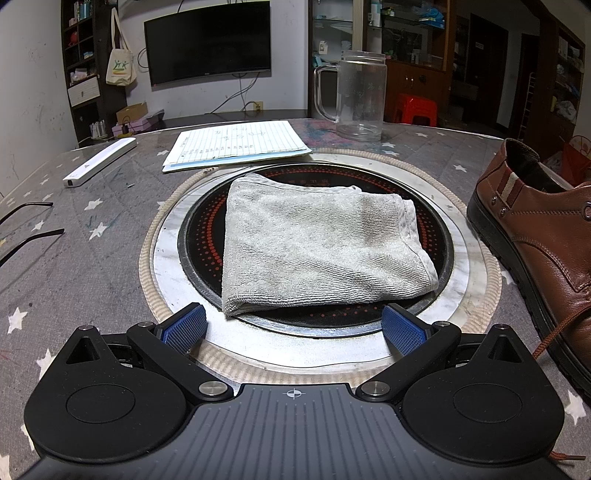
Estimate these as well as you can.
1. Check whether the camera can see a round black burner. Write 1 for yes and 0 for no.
1
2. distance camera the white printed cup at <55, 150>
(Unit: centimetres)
not in frame
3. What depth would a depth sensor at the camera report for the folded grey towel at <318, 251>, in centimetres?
18
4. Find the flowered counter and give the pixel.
flowered counter not visible
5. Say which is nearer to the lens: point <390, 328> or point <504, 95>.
point <390, 328>
